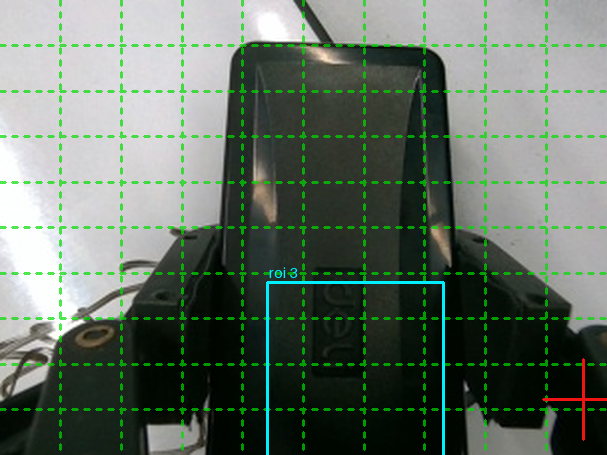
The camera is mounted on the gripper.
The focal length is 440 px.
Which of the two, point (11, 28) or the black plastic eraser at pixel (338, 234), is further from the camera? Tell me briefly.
It would be point (11, 28).
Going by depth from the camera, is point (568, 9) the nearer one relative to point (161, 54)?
No.
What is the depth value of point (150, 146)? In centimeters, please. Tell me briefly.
12.0cm, roughly.
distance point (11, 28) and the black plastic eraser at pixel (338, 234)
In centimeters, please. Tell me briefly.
That's roughly 12.1cm.
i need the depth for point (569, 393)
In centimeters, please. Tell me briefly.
Approximately 6.4cm.
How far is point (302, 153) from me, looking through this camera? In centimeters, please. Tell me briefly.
Approximately 8.1cm.
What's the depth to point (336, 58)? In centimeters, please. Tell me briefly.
About 8.6cm.
